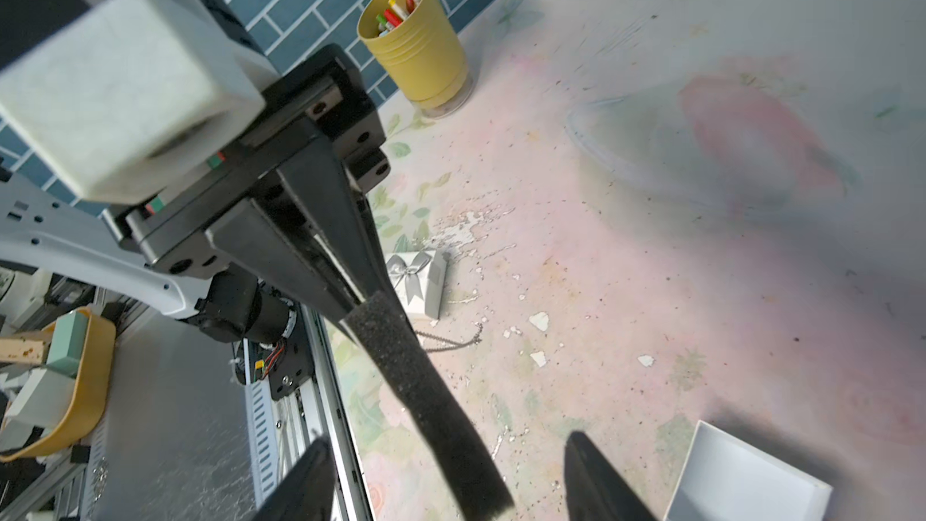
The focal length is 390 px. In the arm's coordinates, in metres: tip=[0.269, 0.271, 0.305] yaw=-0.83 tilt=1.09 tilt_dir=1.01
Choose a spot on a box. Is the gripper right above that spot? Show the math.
Box: at (748, 506)
Where the gripper would land: (440, 450)
Error right in the image ≈ 0.095 m
Error up in the image ≈ -0.015 m
Image right, in the arm's axes = (cos(yaw), sin(yaw)) = (cos(-0.83), sin(-0.83)) = (0.675, -0.738)
Image up, in the arm's axes = (-sin(yaw), cos(yaw)) = (0.738, 0.675)
Move = error right × image right + error up × image up = 0.095 × (0.675, -0.738) + (-0.015) × (0.738, 0.675) = (0.053, -0.080) m
New position = tip + move = (0.269, 0.271) + (0.053, -0.080) = (0.322, 0.191) m
Distance to move = √(0.053² + (-0.080)²) = 0.096 m
Lined up (within 0.02 m)? 0.096 ≥ 0.02, so no
